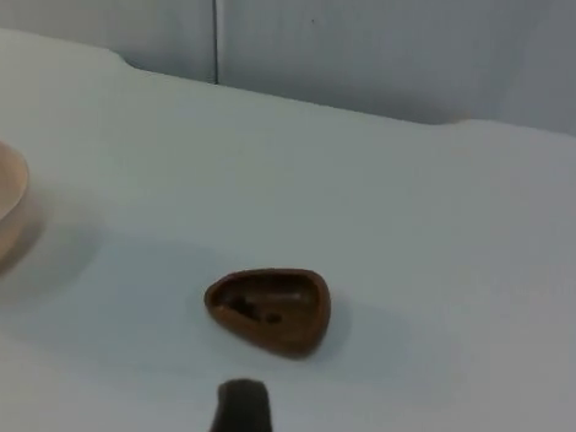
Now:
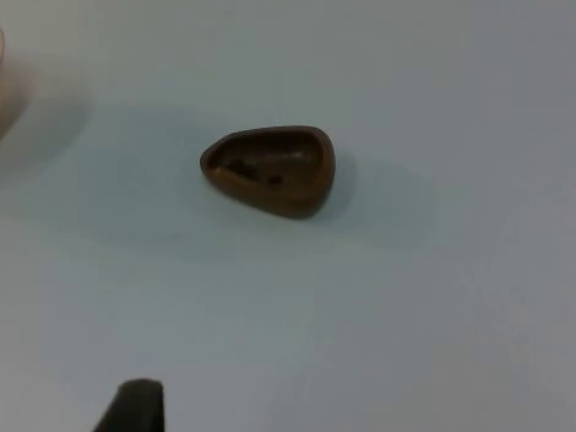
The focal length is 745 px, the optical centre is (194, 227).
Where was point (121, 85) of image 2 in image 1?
[134, 217]
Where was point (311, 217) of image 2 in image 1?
[307, 358]
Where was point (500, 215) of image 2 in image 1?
[485, 367]
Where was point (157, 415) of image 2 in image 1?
on the gripper
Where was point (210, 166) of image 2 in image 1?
[213, 303]
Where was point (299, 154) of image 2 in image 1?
[297, 295]
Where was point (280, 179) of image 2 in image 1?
[278, 318]
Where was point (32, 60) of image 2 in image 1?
[51, 188]
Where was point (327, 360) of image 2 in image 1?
out of view
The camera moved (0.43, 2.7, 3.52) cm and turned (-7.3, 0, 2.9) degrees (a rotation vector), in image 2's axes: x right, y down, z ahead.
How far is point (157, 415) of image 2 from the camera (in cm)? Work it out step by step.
Same point in image 1: it moves with the camera, so can't triangulate
Estimated depth ≈ 10.6 cm
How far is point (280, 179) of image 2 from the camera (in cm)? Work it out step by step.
Same point in image 1: (278, 318)
Lens distortion: small
Corrected for the turn = (278, 318) rotated by (7.3, 0, -2.9) degrees = (279, 218)
Parallax in y = 218 − 179 = 39 px
Pixels from centre = 218 − 227 = -9 px
Depth = (focal length × move down − pixels from centre × move ahead) ÷ parallax = (745 × 2.7 − (-9) × 3.52) ÷ 39 = (2011.5 − (-31.68)) ÷ 39 = 2043.18 ÷ 39 = 52.4 cm
